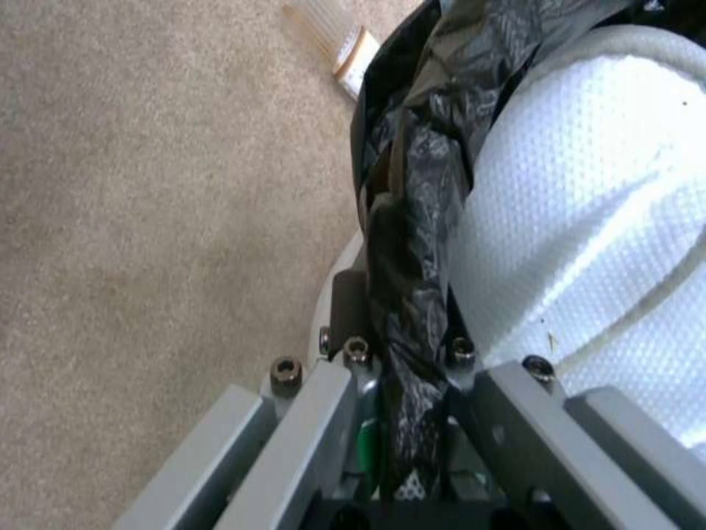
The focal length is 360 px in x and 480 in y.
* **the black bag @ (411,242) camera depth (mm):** 95
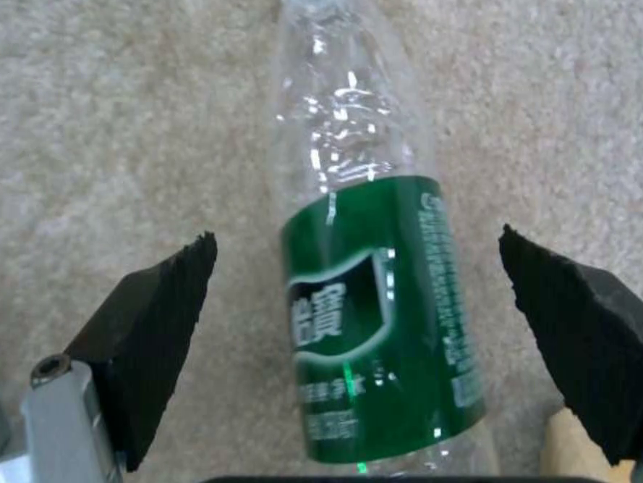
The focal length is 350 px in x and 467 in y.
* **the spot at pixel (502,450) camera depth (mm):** 135
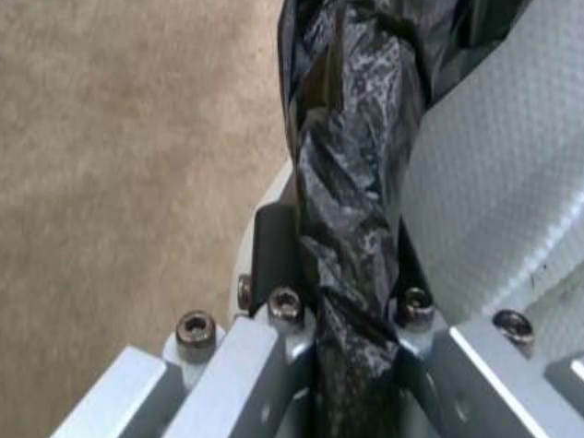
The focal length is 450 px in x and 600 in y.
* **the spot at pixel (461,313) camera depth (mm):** 156
